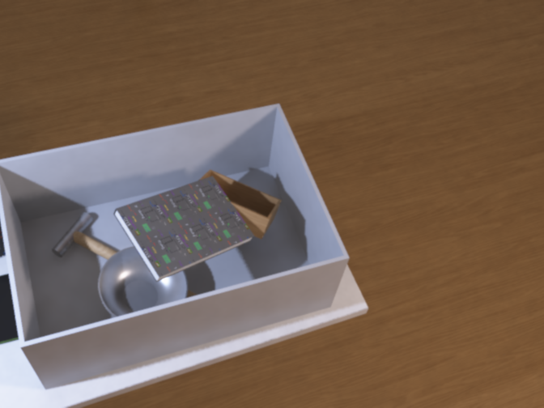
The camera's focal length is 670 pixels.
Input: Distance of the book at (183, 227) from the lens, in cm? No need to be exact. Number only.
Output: 130
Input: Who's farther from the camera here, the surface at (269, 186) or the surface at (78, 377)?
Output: surface at (269, 186)
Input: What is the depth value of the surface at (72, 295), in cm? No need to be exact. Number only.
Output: 142
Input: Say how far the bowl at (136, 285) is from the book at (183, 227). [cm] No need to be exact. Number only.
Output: 20
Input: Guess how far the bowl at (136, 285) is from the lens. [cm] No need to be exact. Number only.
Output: 141
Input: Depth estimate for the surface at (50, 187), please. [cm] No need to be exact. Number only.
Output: 144
